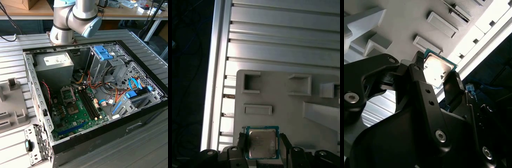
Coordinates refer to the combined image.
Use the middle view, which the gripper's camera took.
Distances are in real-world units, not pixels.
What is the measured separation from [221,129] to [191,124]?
0.955 meters

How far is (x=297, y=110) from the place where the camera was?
0.289 m

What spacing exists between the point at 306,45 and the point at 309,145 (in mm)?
214

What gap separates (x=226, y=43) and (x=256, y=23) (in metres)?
0.079

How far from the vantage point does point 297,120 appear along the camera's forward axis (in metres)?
0.288

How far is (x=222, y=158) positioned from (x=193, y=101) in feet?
3.674

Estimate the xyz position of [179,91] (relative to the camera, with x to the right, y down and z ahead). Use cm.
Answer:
(-62.0, 6.1, 110.5)

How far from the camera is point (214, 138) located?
0.287m

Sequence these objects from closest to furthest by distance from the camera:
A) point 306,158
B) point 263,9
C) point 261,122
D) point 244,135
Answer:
point 306,158, point 244,135, point 261,122, point 263,9

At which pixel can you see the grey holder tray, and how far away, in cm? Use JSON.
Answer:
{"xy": [288, 112], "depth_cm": 28.8}

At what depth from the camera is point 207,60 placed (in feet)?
3.720

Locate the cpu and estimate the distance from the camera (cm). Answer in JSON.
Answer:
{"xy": [261, 143], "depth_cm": 15.1}

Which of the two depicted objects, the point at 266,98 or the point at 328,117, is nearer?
the point at 328,117

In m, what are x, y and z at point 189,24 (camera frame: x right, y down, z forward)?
(-0.561, -0.503, 1.142)

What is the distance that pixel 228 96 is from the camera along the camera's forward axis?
0.964 ft

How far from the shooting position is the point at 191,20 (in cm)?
114.6

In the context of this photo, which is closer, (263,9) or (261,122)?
(261,122)

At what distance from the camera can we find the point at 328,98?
0.294m

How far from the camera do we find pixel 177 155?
1.096 meters
